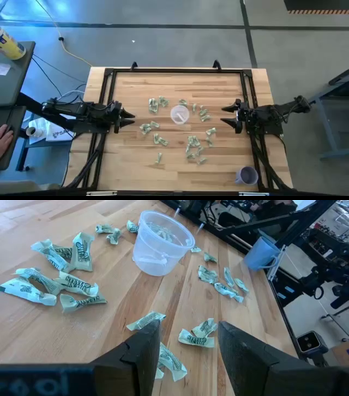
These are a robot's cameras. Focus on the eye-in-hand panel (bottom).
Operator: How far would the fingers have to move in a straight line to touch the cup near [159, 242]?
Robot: Distance is 20.3 cm.
